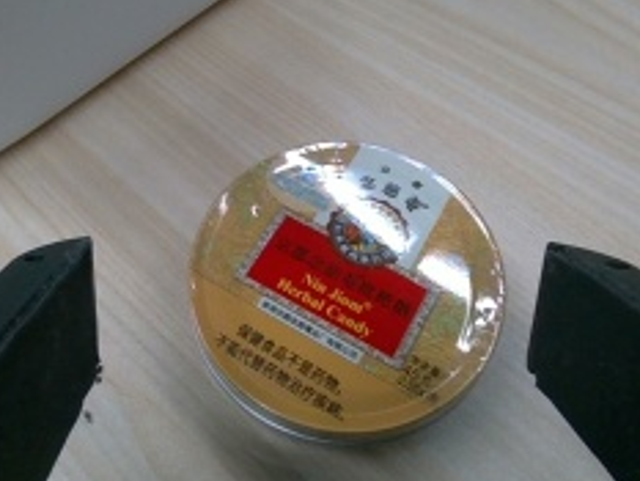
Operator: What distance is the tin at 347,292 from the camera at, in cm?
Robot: roughly 13.0 cm
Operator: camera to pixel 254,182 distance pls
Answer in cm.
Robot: roughly 14.1 cm
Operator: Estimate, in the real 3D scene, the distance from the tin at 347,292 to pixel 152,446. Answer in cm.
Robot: roughly 5.8 cm
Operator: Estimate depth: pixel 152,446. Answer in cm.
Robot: roughly 13.7 cm
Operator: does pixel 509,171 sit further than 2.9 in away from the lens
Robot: yes
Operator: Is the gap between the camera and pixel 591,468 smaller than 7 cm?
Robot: no
